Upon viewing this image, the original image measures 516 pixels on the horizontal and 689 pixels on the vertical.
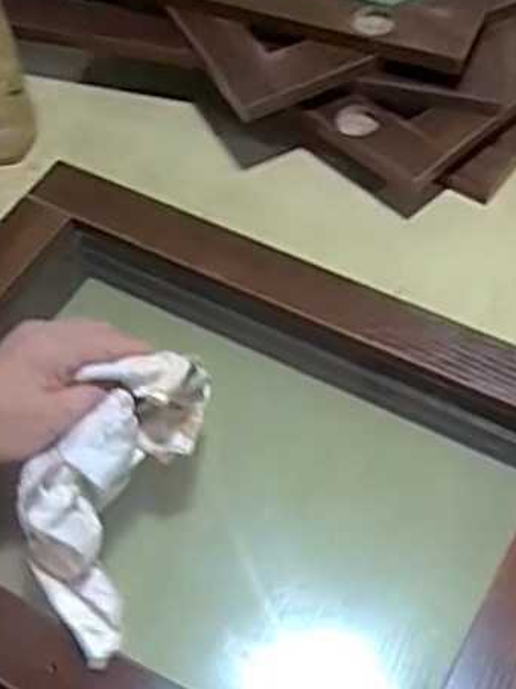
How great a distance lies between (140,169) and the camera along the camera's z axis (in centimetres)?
84.3

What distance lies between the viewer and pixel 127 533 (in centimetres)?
56.4

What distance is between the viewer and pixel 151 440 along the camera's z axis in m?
0.533

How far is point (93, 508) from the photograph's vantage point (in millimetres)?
515

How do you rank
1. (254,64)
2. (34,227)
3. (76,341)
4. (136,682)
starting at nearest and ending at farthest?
(136,682) < (76,341) < (34,227) < (254,64)

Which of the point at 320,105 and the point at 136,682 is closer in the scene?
the point at 136,682

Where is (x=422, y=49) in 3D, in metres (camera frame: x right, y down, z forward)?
(0.130, -0.231, 0.729)

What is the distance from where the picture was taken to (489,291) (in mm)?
697

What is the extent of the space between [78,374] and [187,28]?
1.324 feet

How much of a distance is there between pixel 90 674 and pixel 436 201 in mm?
480

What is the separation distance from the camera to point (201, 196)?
0.807 meters

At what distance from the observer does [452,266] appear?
0.713 meters

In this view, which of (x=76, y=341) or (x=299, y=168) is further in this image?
(x=299, y=168)

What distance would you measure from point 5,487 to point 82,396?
0.137 metres

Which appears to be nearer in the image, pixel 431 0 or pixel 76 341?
pixel 76 341

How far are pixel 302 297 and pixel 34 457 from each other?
0.227 meters

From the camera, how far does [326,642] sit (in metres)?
0.559

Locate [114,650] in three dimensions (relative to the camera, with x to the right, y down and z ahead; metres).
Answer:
(-0.081, 0.172, 0.467)

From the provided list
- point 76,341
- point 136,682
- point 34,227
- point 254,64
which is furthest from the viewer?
point 254,64

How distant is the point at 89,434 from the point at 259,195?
0.340 m

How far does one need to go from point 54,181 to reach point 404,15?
12.75 inches

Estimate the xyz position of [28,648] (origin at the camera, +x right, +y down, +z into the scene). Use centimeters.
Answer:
(-13.0, 17.2, 46.9)

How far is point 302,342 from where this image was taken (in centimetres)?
63.7
